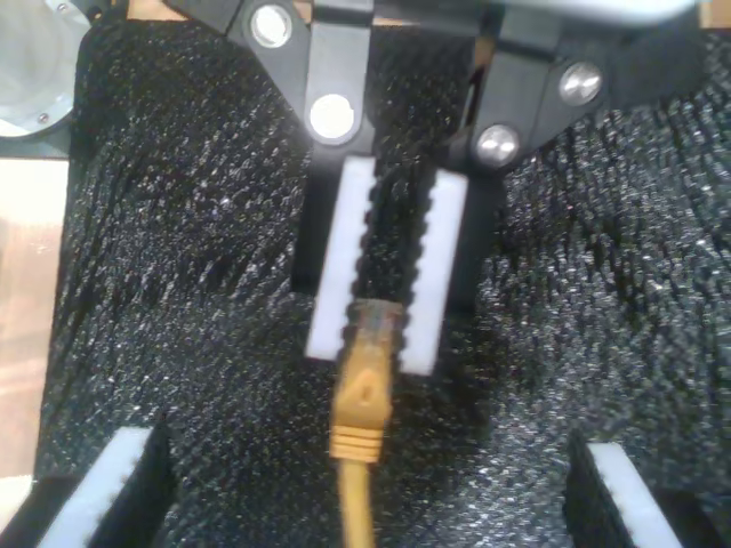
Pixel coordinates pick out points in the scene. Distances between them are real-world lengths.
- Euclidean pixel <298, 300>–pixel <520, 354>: 14 centimetres.
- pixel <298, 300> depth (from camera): 44 centimetres.
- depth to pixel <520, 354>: 42 centimetres.
